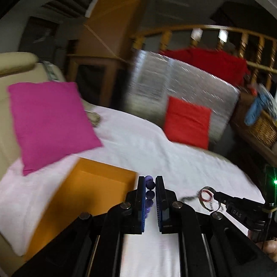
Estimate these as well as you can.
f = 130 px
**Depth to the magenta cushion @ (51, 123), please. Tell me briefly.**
Somewhere near 0.404 m.

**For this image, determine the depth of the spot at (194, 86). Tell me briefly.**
0.987 m, roughly.

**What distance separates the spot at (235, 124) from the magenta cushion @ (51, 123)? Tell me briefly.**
Approximately 1.228 m.

